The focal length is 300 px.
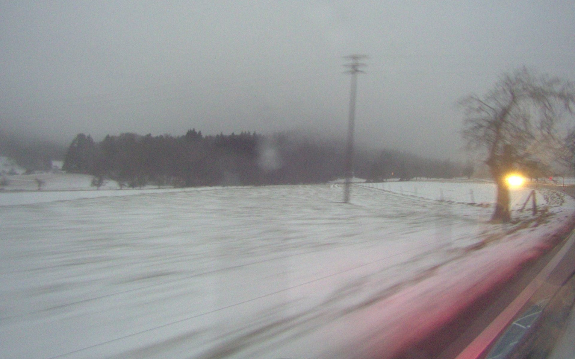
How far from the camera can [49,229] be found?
11.5 m

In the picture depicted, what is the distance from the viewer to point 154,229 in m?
11.6

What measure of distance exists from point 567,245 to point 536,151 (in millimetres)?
7016

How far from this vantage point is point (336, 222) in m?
12.0

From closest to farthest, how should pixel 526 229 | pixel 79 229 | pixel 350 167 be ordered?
pixel 526 229
pixel 79 229
pixel 350 167

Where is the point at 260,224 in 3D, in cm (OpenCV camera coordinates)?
(-96, 196, 1241)

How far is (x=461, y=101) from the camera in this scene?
55.6ft

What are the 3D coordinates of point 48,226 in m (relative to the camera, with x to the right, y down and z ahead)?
(-9.83, 2.05, 12.44)

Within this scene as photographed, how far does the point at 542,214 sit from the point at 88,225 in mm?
21790

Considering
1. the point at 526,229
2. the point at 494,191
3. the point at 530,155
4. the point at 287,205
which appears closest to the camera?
the point at 526,229

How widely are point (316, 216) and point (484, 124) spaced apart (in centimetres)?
1173

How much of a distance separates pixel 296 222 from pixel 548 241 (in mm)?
8556

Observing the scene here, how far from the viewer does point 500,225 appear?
12.1 m

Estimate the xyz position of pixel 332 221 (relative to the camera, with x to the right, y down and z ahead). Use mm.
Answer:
(2202, 1934, 13262)

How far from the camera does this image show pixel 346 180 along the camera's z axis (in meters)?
26.3

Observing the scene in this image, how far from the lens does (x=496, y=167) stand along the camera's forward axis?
1488cm

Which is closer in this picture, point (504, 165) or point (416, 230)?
point (416, 230)

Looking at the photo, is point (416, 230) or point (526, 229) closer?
point (416, 230)

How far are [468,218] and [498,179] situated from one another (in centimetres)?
235

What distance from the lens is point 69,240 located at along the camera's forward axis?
8.94 m

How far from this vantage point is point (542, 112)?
1325cm

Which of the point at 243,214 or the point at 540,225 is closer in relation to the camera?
the point at 540,225

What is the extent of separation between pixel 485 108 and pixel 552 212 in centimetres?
616
